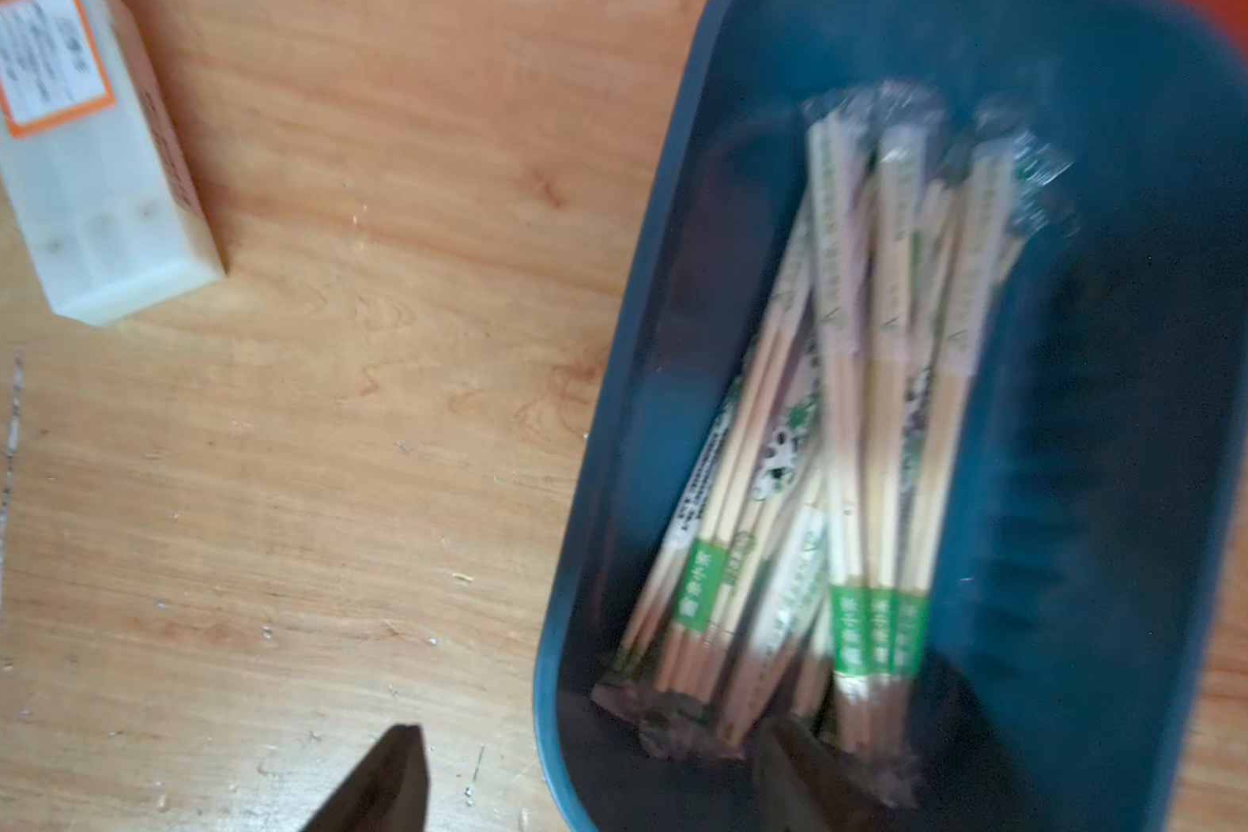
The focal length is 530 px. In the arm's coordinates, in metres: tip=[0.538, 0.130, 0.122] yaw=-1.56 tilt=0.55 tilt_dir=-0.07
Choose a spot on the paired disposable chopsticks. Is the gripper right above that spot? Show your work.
Paired disposable chopsticks: at (849, 444)
Going straight down, the gripper lands at: (582, 621)
Offset right in the picture ≈ 0.094 m
Offset up in the picture ≈ 0.060 m
Picture right, in the arm's axes = (cos(yaw), sin(yaw)) = (cos(-1.56), sin(-1.56)) = (0.011, -1.000)
Picture up, in the arm's axes = (-sin(yaw), cos(yaw)) = (1.000, 0.011)
Move = offset right * picture right + offset up * picture up = 0.094 * (0.011, -1.000) + 0.060 * (1.000, 0.011) = (0.061, -0.093) m
Target = tip + move = (0.538, 0.130) + (0.061, -0.093) = (0.599, 0.037) m
Distance to move = sqrt(0.061^2 + (-0.093)^2) = 0.111 m
Lined up (within 0.02 m)? 0.111 >= 0.02, so no
